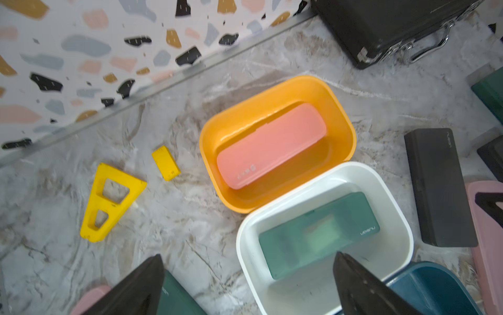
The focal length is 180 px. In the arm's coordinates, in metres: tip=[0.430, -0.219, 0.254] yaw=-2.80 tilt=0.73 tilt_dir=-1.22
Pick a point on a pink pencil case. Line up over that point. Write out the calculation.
Pink pencil case: at (280, 139)
Spot straight below the gripper: (249, 229)
Offset right in the picture ≈ 0.059 m
Offset up in the picture ≈ 0.150 m
Picture right, in the arm's axes = (cos(yaw), sin(yaw)) = (cos(-2.80), sin(-2.80)) = (-0.942, -0.335)
Picture up, in the arm's axes = (-sin(yaw), cos(yaw)) = (0.335, -0.942)
Move = offset right × picture right + offset up × picture up = 0.059 × (-0.942, -0.335) + 0.150 × (0.335, -0.942) = (-0.005, -0.161) m
New position = tip + move = (0.430, -0.219) + (-0.005, -0.161) = (0.425, -0.380) m
Length of the move = √((-0.005)² + (-0.161)²) = 0.161 m
Lined up already (within 0.02 m)? 0.161 ≥ 0.02, so no
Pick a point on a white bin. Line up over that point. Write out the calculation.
White bin: at (304, 293)
Spot straight below the gripper: (249, 229)
Offset right in the picture ≈ 0.091 m
Offset up in the picture ≈ -0.096 m
Picture right, in the arm's axes = (cos(yaw), sin(yaw)) = (cos(-2.80), sin(-2.80)) = (-0.942, -0.335)
Picture up, in the arm's axes = (-sin(yaw), cos(yaw)) = (0.335, -0.942)
Move = offset right × picture right + offset up × picture up = 0.091 × (-0.942, -0.335) + (-0.096) × (0.335, -0.942) = (-0.118, 0.060) m
New position = tip + move = (0.430, -0.219) + (-0.118, 0.060) = (0.312, -0.159) m
Length of the move = √((-0.118)² + 0.060²) = 0.132 m
Lined up already (within 0.02 m)? 0.132 ≥ 0.02, so no
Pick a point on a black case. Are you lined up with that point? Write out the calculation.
Black case: at (446, 223)
Spot straight below the gripper: (249, 229)
Offset right in the picture ≈ 0.334 m
Offset up in the picture ≈ 0.007 m
Picture right, in the arm's axes = (cos(yaw), sin(yaw)) = (cos(-2.80), sin(-2.80)) = (-0.942, -0.335)
Picture up, in the arm's axes = (-sin(yaw), cos(yaw)) = (0.335, -0.942)
Move = offset right × picture right + offset up × picture up = 0.334 × (-0.942, -0.335) + 0.007 × (0.335, -0.942) = (-0.312, -0.118) m
New position = tip + move = (0.430, -0.219) + (-0.312, -0.118) = (0.118, -0.337) m
Length of the move = √((-0.312)² + (-0.118)²) = 0.334 m
Lined up (within 0.02 m)? 0.334 ≥ 0.02, so no
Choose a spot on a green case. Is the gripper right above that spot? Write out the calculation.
Green case: at (304, 240)
Spot straight below the gripper: (249, 229)
Offset right in the picture ≈ 0.092 m
Offset up in the picture ≈ -0.016 m
Picture right, in the arm's axes = (cos(yaw), sin(yaw)) = (cos(-2.80), sin(-2.80)) = (-0.942, -0.335)
Picture up, in the arm's axes = (-sin(yaw), cos(yaw)) = (0.335, -0.942)
Move = offset right × picture right + offset up × picture up = 0.092 × (-0.942, -0.335) + (-0.016) × (0.335, -0.942) = (-0.092, -0.016) m
New position = tip + move = (0.430, -0.219) + (-0.092, -0.016) = (0.338, -0.235) m
Length of the move = √((-0.092)² + (-0.016)²) = 0.093 m
Lined up (within 0.02 m)? 0.093 ≥ 0.02, so no
